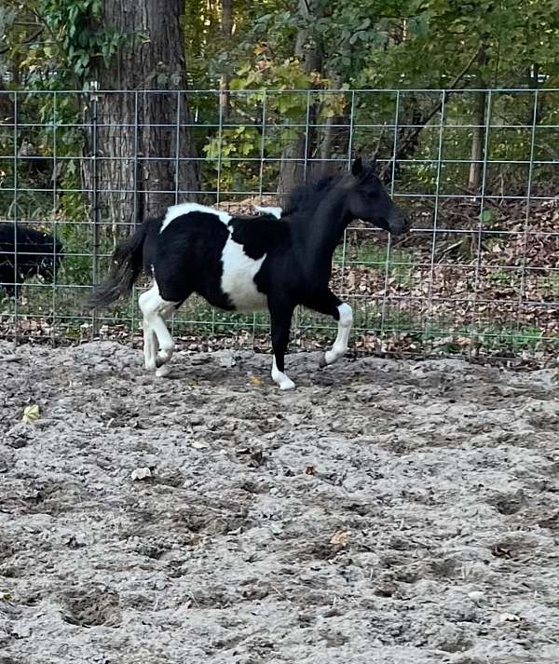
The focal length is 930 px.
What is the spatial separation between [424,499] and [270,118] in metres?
6.41

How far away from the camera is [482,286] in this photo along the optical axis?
371 inches

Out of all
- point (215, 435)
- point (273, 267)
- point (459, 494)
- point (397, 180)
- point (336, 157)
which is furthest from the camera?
point (397, 180)

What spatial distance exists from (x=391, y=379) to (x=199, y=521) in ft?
9.79

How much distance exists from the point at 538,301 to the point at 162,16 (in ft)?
15.0

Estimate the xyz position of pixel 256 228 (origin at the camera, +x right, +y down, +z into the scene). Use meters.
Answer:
(-0.16, -0.74, 6.64)

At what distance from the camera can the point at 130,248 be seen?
695 cm

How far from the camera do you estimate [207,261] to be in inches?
260

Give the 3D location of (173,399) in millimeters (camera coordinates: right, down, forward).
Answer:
(-701, 445, 6148)

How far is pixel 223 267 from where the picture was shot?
21.6 ft

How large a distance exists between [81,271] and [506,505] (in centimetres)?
538

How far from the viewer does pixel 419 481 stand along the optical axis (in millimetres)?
4578

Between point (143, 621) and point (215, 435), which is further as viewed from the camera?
point (215, 435)

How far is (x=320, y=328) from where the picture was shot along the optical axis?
7.73m

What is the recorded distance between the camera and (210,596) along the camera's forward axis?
10.8 ft

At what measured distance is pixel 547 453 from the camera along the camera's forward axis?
16.3ft

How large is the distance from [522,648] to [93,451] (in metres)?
2.75

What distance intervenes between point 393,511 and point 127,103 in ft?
18.9

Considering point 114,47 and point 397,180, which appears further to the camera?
point 397,180

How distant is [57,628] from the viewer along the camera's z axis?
3.03 m

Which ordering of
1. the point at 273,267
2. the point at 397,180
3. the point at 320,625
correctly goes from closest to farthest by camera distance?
1. the point at 320,625
2. the point at 273,267
3. the point at 397,180

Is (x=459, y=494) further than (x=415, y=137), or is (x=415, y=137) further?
(x=415, y=137)

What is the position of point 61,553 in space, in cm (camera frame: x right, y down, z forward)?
(-87, 88, 368)
